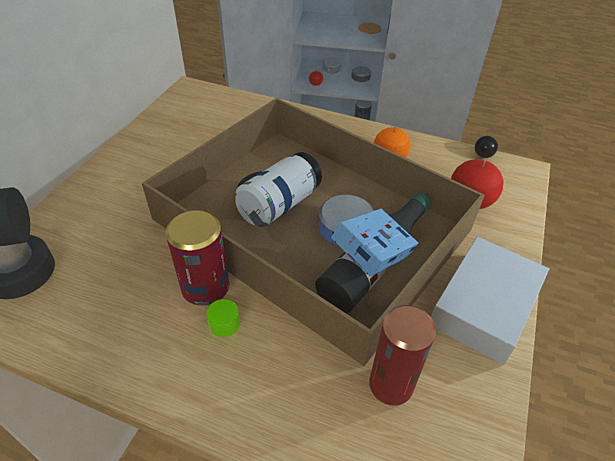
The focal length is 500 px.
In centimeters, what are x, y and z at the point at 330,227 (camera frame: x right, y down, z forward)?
(3.3, -0.4, 72.4)

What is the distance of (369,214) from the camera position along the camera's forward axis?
652 mm

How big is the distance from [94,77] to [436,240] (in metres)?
0.62

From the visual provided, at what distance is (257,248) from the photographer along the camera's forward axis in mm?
736

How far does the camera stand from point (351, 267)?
63.8 centimetres

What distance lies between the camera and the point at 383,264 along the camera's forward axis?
0.60 metres

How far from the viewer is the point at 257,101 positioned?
101.4 centimetres

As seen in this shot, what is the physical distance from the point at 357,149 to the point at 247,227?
22.6 centimetres

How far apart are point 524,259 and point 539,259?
0.08 metres

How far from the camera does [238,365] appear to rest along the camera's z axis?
609 millimetres

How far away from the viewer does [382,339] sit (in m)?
0.51

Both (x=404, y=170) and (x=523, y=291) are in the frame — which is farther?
(x=404, y=170)

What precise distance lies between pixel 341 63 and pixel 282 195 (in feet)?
5.87

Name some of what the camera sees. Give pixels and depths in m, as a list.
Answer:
- ball (486, 147): 0.872 m
- box (490, 299): 0.631 m
- can (401, 353): 0.491 m

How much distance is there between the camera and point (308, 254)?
73.0 centimetres

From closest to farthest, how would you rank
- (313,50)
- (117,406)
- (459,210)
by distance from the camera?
(117,406), (459,210), (313,50)

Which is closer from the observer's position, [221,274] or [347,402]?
[347,402]

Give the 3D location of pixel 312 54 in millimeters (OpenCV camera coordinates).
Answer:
(23, -820, 2305)
